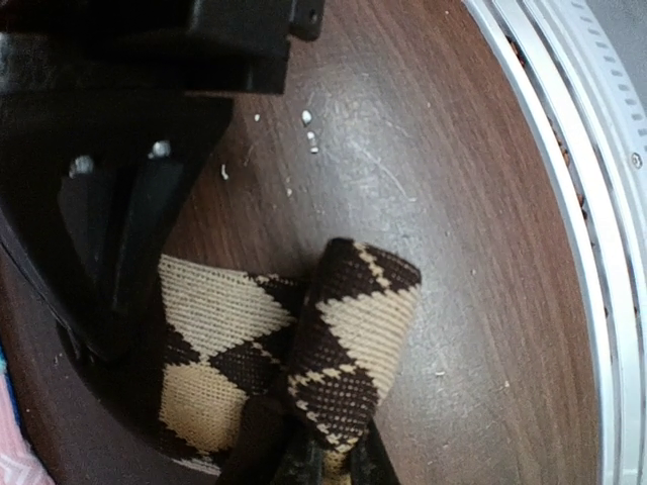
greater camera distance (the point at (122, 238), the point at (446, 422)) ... point at (446, 422)
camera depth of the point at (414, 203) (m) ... 0.120
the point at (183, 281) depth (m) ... 0.102
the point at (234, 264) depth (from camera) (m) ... 0.108
